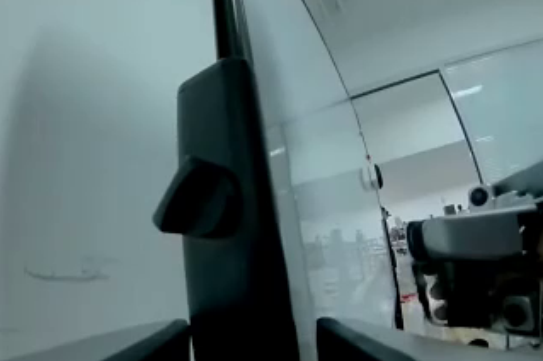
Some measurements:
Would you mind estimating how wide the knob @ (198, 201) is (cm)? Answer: 2.9
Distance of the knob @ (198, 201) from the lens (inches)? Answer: 3.7
